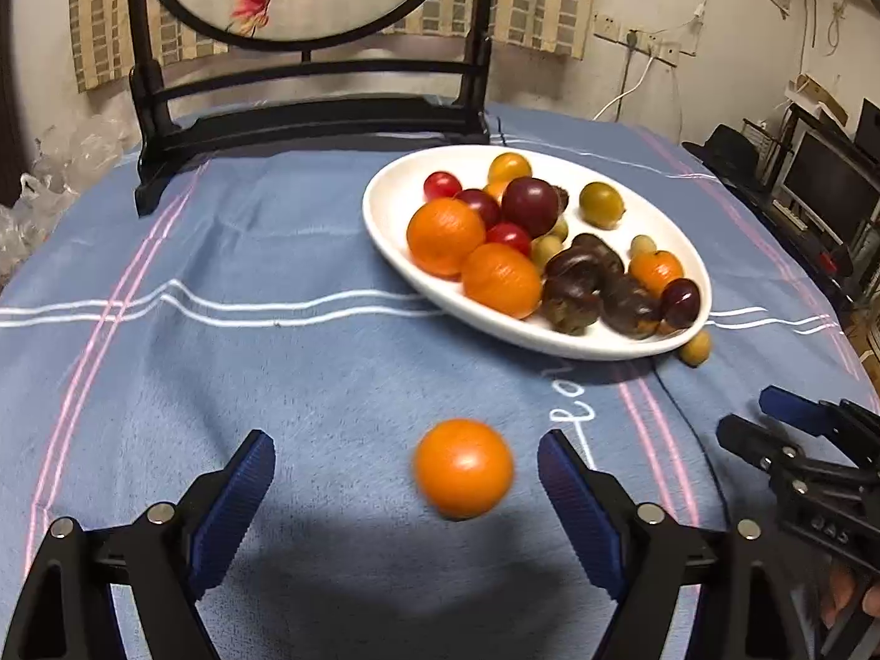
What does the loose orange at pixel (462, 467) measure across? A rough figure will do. Around 0.04 m.
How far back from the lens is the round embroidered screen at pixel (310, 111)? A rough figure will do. Around 0.33 m.
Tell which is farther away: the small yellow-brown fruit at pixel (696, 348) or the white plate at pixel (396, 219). The white plate.
